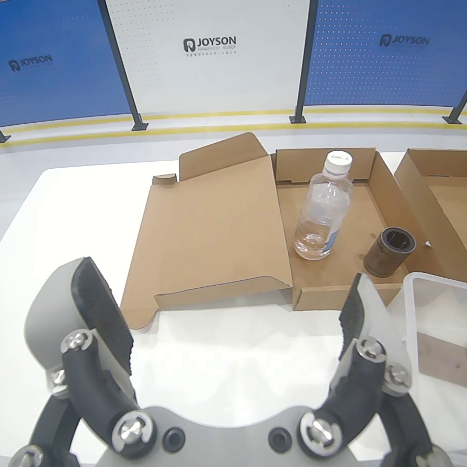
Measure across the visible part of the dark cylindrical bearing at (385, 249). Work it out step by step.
True size ≈ 5.1 cm
Opposite edges: (375, 240), (401, 264)
Size in pixels = √((401 − 375)² + (264 − 240)²) = 35 px
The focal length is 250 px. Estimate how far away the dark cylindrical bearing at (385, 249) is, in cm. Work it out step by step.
Distance = focal length × true size / size in pixels = 250 × 5.1 / 35 = 36.4 cm
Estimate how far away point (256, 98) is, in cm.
220.6
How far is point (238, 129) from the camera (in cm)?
219.0
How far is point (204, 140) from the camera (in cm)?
210.9
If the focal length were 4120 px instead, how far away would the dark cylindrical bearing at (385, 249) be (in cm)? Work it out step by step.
Distance = focal length × true size / size in pixels = 4120 × 5.1 / 35 = 600.3 cm
